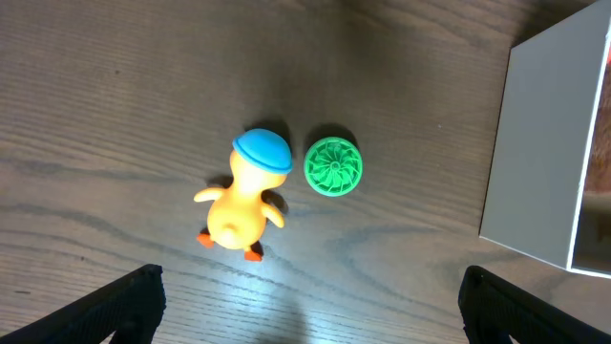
Quick one: fingertip distance to the small orange-yellow duck?
Answer: 0.167 meters.
Give the horizontal offset in the image from the fingertips to the round green ribbed disc.
Answer: 0.024 meters right.
How far should the end effector advance along its axis to be level with the round green ribbed disc?
Answer: 0.175 meters.
